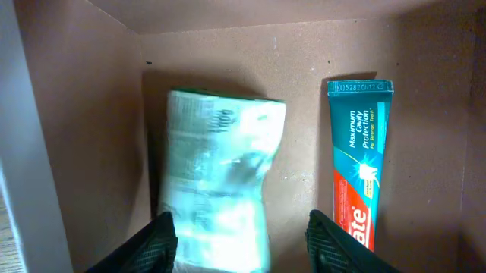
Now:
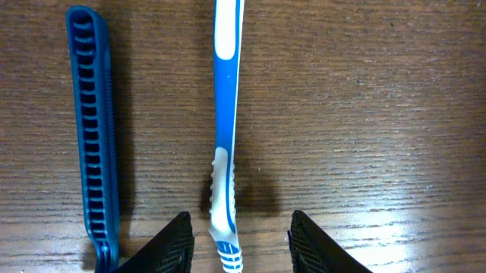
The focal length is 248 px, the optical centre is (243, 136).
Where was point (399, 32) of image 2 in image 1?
out of view
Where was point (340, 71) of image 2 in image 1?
out of view
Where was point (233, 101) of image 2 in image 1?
out of view
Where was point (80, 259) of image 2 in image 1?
out of view
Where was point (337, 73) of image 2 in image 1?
out of view
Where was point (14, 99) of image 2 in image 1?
out of view
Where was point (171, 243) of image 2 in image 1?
on the gripper
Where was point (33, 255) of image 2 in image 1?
out of view
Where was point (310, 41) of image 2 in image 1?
out of view
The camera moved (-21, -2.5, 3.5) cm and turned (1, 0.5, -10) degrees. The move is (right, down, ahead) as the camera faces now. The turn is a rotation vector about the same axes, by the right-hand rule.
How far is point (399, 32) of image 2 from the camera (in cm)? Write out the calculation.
Match in image 1: out of view, so can't triangulate
Estimated depth ≈ 9.5 cm
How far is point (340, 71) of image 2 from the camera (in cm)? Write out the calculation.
Match in image 1: out of view, so can't triangulate
Estimated depth ≈ 9.7 cm
